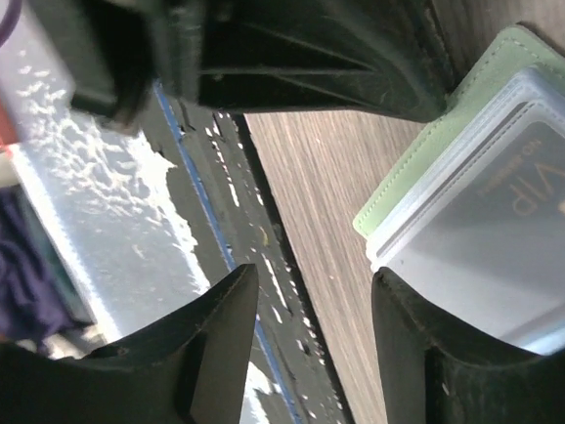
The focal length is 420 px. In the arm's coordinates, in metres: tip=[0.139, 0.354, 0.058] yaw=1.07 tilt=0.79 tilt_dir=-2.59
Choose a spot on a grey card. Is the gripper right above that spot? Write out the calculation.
Grey card: pixel (545, 240)
Where the gripper would land: (379, 229)
Gap right in the image ≈ 0.063 m
Gap up in the image ≈ 0.023 m (as if seen from straight overhead; perspective puts the point's pixel below the landing spot)
Image right, in the arm's axes = (cos(yaw), sin(yaw)) = (cos(1.07), sin(1.07)) = (0.480, 0.877)
Image up, in the arm's axes = (-sin(yaw), cos(yaw)) = (-0.877, 0.480)
Move = gap right × image right + gap up × image up = 0.063 × (0.480, 0.877) + 0.023 × (-0.877, 0.480) = (0.010, 0.066) m
Target = tip + move = (0.139, 0.354) + (0.010, 0.066) = (0.149, 0.420) m
Distance to move = √(0.010² + 0.066²) = 0.067 m
Lined up (within 0.02 m)? 0.067 ≥ 0.02, so no
